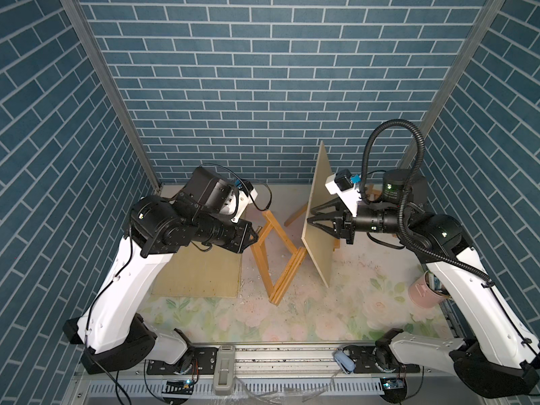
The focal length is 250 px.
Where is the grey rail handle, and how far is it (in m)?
(224, 368), 0.723 m
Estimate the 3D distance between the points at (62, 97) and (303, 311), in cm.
97.5
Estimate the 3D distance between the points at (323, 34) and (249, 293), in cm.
88.6
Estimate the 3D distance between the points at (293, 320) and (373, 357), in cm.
25.7
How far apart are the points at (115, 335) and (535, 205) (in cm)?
94.6
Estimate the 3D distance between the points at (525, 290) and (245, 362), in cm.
78.3
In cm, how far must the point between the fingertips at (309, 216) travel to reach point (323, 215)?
5.0
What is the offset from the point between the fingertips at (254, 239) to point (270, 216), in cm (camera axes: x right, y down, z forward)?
3.7, -5.1, 3.4
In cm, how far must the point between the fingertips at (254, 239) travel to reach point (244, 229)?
11.0
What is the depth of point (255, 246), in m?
0.58
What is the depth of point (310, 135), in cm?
105.5
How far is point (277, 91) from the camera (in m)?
0.92
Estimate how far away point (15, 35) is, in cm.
55.6
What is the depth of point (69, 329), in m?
0.39
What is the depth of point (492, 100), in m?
0.73
